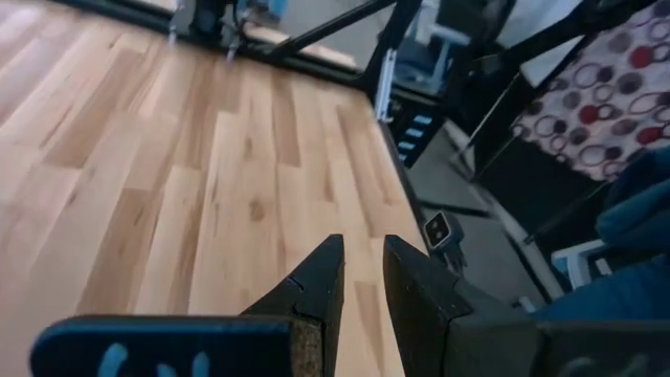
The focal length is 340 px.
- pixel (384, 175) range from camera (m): 0.60
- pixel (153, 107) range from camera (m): 0.49
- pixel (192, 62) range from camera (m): 0.61
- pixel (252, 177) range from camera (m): 0.47
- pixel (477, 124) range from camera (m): 2.64
